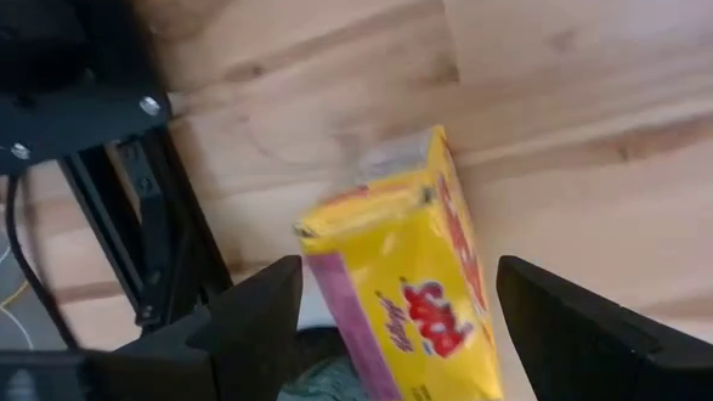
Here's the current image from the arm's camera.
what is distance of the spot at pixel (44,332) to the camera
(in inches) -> Its depth is about 13 inches.
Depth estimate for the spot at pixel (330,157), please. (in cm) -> Close to 23 centimetres.
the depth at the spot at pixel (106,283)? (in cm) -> Its depth is about 30 centimetres.
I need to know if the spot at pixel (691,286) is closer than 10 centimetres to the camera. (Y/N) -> N
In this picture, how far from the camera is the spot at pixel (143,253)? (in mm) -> Somewhere near 243 millimetres.
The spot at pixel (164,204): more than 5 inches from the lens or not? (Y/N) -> Y
